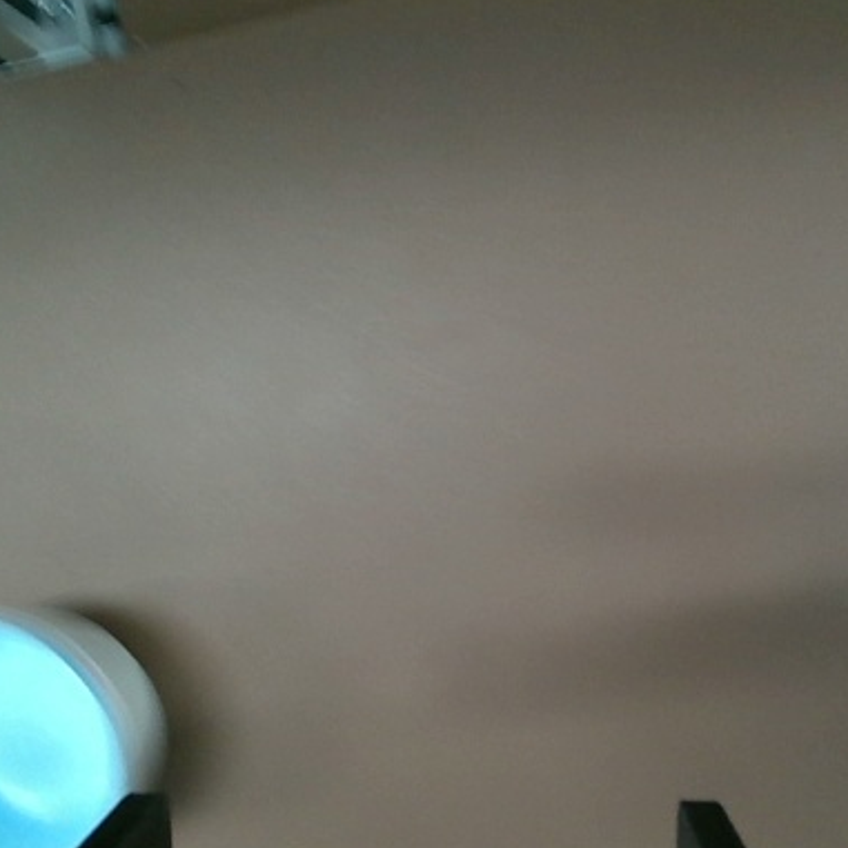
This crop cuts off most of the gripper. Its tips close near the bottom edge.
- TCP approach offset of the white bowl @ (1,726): 23.3 centimetres
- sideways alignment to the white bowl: 21.6 centimetres left
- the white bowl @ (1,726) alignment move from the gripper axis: 21.6 centimetres left, then 7.3 centimetres down
